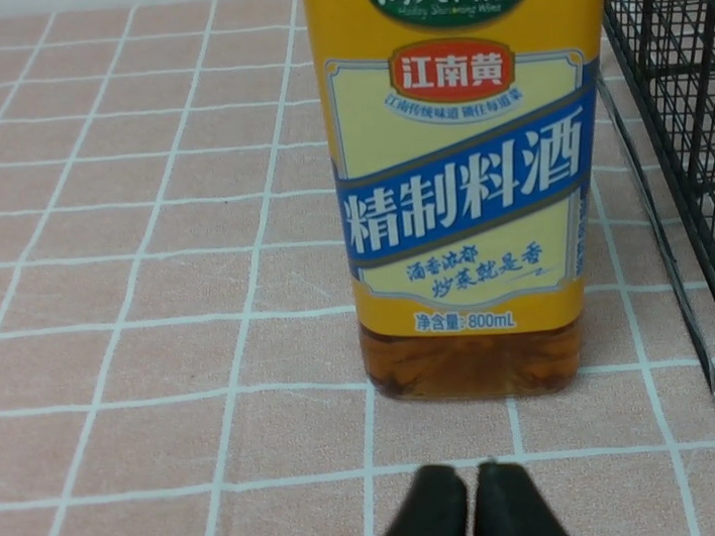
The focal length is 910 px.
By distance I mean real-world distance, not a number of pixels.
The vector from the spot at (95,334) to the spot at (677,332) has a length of 0.21 m.
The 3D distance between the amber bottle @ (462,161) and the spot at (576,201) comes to 0.04 m.
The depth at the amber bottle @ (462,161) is 0.24 m.
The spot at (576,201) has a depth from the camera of 0.25 m.
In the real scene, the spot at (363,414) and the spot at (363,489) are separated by 0.03 m, point to point.
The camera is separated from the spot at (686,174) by 0.32 m.
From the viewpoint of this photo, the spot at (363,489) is 0.28 m away.
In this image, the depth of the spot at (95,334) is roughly 0.35 m.
